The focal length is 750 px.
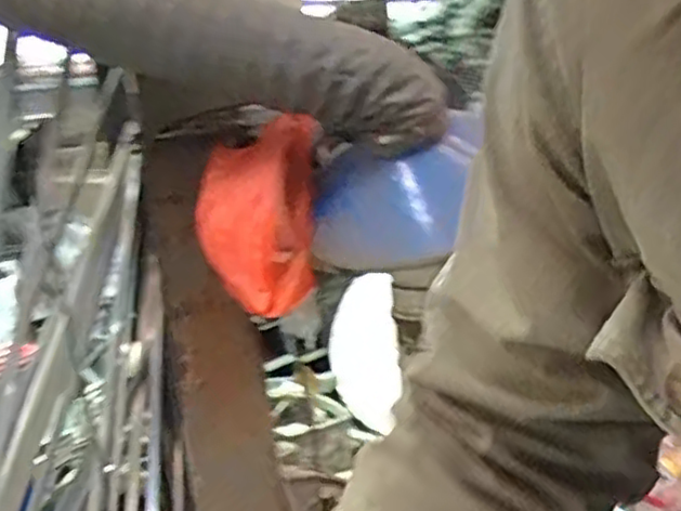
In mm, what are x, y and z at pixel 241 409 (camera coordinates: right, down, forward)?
(-187, 293, 1412)

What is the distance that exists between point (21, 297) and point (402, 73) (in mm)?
794

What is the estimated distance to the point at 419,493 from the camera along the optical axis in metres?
0.375

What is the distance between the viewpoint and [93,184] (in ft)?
4.422

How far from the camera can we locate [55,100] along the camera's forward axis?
4.444ft

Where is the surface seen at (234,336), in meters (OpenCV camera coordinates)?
(-0.200, 0.152, 1.403)

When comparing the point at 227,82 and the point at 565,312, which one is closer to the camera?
the point at 565,312

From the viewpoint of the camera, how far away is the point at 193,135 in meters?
1.242

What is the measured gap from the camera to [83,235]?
136.7 centimetres

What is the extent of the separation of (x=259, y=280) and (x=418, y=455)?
2.605ft

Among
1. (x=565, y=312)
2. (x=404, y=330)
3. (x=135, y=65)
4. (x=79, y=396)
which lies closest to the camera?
(x=565, y=312)

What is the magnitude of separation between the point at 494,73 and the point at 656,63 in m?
0.086

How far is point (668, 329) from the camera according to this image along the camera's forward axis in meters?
0.276

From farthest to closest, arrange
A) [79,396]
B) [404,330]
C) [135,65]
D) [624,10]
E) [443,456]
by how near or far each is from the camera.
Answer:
1. [79,396]
2. [404,330]
3. [135,65]
4. [443,456]
5. [624,10]

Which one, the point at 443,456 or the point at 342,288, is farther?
the point at 342,288

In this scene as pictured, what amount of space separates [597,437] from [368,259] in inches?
32.34

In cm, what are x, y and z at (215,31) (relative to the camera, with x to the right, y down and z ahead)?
(-20.8, -37.3, 124.1)

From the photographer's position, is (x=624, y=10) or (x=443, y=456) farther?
(x=443, y=456)

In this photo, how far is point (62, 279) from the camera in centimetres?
138.6

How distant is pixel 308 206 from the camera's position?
1.176 m

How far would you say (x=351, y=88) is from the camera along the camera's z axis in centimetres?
110.4

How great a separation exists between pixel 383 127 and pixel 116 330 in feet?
2.109

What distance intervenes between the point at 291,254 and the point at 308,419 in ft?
3.799
